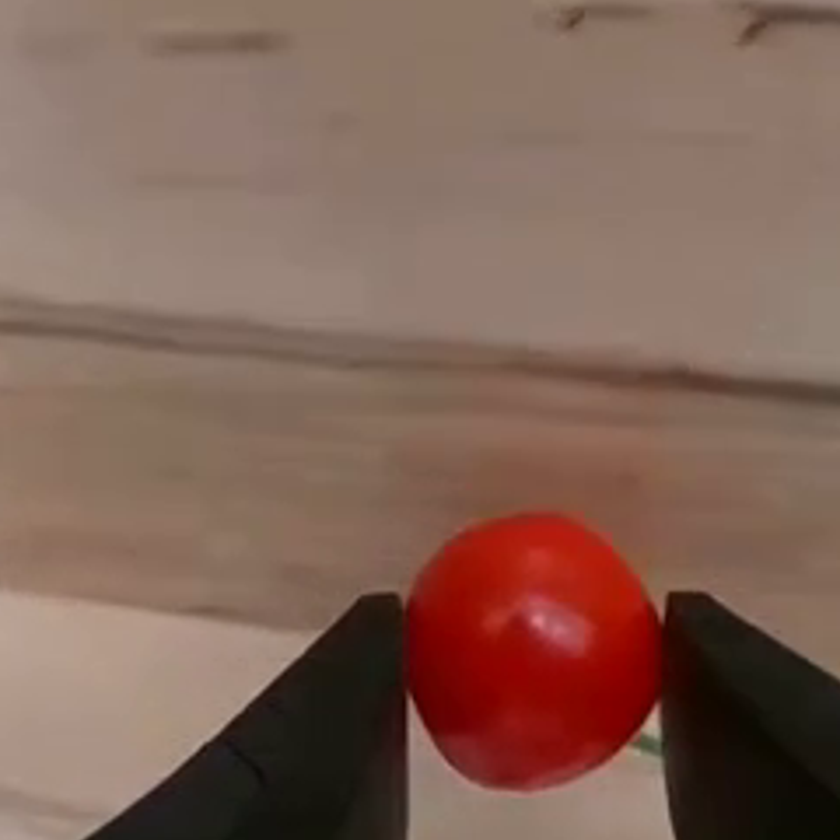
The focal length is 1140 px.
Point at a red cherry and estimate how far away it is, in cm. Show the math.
Position in the image: (537, 645)
Edge pixels: (533, 516), (533, 789)
Size in the image = 789 - 516 = 273 px
Physical size ≈ 2.6 cm
Depth = focal length * physical size / size in the image = 1140 * 2.6 / 273 = 10.9 cm
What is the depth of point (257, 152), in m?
0.09
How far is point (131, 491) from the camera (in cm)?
11.8
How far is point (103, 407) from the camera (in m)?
0.11
